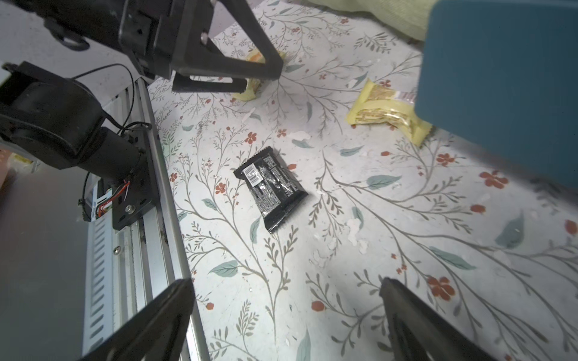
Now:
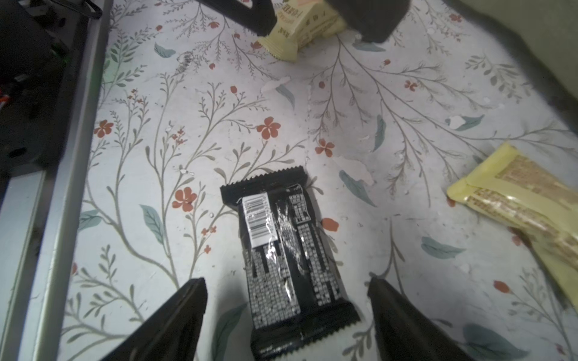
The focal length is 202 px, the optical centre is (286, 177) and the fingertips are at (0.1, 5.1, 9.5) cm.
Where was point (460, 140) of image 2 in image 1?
[355, 92]
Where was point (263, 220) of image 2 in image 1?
[254, 174]
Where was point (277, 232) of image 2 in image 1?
[262, 176]
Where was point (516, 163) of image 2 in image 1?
[373, 90]
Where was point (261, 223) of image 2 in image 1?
[254, 176]
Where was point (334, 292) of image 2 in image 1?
[294, 188]
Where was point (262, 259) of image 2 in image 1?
[259, 190]
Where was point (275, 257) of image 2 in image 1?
[264, 186]
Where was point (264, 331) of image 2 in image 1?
[267, 216]
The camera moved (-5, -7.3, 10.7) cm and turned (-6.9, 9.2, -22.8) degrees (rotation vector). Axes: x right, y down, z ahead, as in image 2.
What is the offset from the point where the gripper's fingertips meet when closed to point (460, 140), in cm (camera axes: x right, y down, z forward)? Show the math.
In image 1: (355, 92)
Lens distortion: small
Corrected for the turn = (355, 92) rotated by (6.9, -9.2, 22.8) degrees = (355, 96)
Disparity in x = 355 - 460 = -105 px
Pixels from centre = 355 - 286 = 69 px
Depth = (focal length * move right - pixels from centre * move ahead) / disparity = (202 * (-5) - 69 * 10.7) / (-105) = (-1010 - 738.3) / (-105) = -1748.3 / (-105) = 16.7 cm
Right of the camera ≈ 14.4 cm
Down from the camera ≈ -2.8 cm
From the fingertips = (right, down, depth) - fingertips = (14.4, -2.8, 16.7) - (0.1, 5.1, 9.5) = (14.3, -7.9, 7.2) cm
Would closing now pinch that exact spot? no
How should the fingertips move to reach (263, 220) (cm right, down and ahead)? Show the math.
In image 1: (254, 174)
Lens distortion: small
Corrected for the turn = (254, 174) rotated by (6.9, -9.2, 22.8) degrees = (229, 130)
Disparity in y = 130 - 220 = -90 px
Pixels from centre = 130 - 177 = -47 px
Depth = (focal length * move down - pixels from centre * move ahead) / disparity = (202 * (-7.3) - (-47) * 10.7) / (-90) = (-1474.6 - (-502.9)) / (-90) = -971.7 / (-90) = 10.8 cm
Right of the camera ≈ -1.2 cm
Down from the camera ≈ 2.1 cm
From the fingertips = (right, down, depth) - fingertips = (-1.2, 2.1, 10.8) - (0.1, 5.1, 9.5) = (-1.3, -3.0, 1.3) cm
Would closing now pinch that exact spot? no
